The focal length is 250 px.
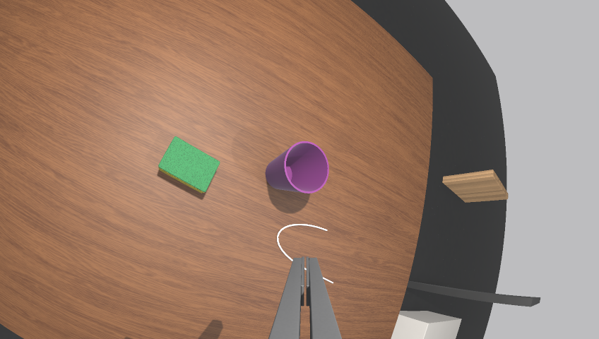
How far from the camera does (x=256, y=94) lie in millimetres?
501

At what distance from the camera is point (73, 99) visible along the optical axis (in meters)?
0.310

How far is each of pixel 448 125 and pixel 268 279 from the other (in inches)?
99.41

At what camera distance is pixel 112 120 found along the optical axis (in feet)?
1.147

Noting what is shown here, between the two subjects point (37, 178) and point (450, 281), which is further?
point (450, 281)

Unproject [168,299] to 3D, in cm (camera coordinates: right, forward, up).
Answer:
(-23.1, 36.0, -23.0)

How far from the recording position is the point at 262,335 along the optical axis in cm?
43.5

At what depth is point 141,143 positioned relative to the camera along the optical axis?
14.77 inches

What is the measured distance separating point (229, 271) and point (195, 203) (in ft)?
0.460

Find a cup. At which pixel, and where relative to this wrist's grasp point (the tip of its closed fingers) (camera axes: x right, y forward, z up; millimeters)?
(299, 169), offset (-2, 370, 51)

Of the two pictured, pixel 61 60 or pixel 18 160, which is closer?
pixel 18 160

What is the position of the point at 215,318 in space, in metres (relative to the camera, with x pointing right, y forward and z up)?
(-0.157, 0.396, -0.279)

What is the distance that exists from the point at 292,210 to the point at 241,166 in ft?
0.446

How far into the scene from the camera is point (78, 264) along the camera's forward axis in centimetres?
28.6

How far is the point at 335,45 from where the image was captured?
641mm

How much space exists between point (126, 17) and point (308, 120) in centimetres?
47.2

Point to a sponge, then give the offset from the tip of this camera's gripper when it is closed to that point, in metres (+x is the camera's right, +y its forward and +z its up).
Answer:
(188,164), offset (-0.181, 0.255, 0.057)

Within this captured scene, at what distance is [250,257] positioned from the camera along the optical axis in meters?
0.450
